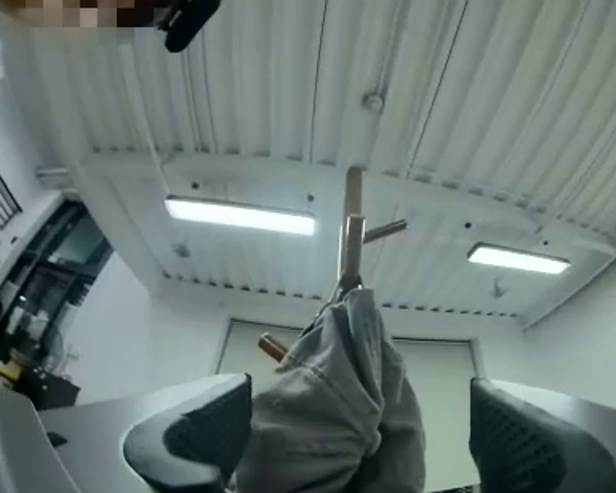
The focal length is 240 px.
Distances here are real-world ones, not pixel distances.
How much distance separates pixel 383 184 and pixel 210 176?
176.8 cm

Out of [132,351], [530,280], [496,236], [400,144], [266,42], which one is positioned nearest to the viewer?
[266,42]

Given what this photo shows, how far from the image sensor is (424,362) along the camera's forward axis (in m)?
3.63

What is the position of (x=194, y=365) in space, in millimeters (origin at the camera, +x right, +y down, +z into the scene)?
(-1921, 1913, 3654)

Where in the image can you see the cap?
(332, 464)

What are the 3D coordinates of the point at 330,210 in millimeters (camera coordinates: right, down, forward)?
(243, -403, 2682)

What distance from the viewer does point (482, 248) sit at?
6.551 feet

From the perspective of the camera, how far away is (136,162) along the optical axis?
2.31 m

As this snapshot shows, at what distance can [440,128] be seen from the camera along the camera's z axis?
1796 millimetres

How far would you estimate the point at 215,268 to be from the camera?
3950 millimetres

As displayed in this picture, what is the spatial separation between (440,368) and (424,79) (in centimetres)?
425.4

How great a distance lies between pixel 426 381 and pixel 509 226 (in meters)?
2.84

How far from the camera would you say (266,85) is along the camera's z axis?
180.4cm

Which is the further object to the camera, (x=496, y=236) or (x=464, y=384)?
(x=464, y=384)

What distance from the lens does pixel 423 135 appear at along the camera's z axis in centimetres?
187.8

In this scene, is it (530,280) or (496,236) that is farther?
(530,280)

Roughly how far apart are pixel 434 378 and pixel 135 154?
528.8cm

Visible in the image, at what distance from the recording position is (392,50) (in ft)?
4.80
